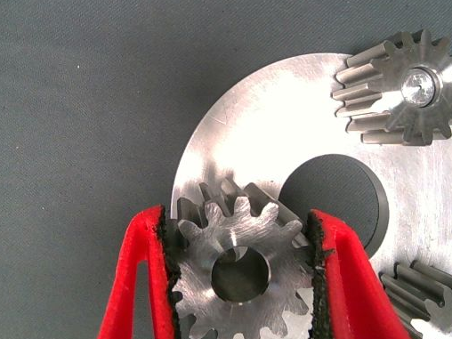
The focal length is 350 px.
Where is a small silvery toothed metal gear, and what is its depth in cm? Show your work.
Pixel: (402, 95)
Edge pixels: (402, 32), (402, 143)
Size in the image = 143 - 32 = 111 px
Physical size ~ 3.9 cm
Depth = focal length * physical size / size in the image = 350 * 3.9 / 111 = 12.3 cm
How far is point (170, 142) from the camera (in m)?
0.14
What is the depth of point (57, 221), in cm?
13.6
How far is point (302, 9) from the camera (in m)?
0.15
